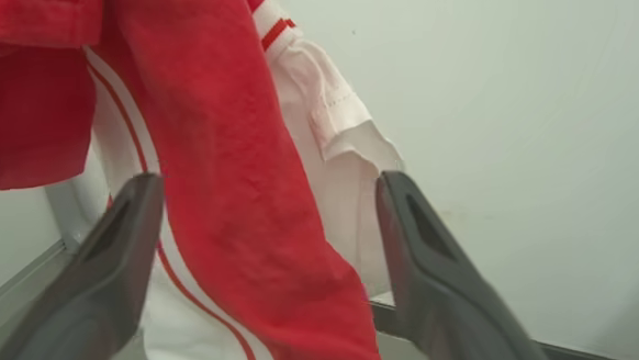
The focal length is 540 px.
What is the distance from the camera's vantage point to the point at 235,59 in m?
0.155

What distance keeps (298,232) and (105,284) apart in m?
0.105

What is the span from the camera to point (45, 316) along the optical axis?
75mm

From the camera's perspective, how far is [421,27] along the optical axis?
0.554 m

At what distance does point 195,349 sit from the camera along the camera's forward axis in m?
0.212

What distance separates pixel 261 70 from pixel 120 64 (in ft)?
0.138

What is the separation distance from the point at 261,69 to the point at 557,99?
17.55 inches

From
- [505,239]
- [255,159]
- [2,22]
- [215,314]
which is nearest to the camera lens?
[2,22]

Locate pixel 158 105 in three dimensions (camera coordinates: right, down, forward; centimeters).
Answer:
(-4.9, -2.3, 16.1)

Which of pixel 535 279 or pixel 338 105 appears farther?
pixel 535 279

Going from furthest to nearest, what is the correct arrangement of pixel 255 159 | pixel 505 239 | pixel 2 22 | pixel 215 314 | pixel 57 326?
pixel 505 239
pixel 215 314
pixel 255 159
pixel 2 22
pixel 57 326

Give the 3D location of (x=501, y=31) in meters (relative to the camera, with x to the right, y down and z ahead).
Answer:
(0.175, -0.144, 0.523)

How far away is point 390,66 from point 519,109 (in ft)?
0.461

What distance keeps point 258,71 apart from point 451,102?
0.447 metres

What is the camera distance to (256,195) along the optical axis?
174mm

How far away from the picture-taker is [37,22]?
0.106 meters

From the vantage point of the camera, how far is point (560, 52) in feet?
1.667

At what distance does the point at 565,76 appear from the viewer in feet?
1.695

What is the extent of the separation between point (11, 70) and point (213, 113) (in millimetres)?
57

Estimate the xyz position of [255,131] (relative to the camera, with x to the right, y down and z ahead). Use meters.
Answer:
(-0.020, -0.015, 0.166)

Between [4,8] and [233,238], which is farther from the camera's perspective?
[233,238]

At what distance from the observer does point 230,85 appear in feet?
0.516
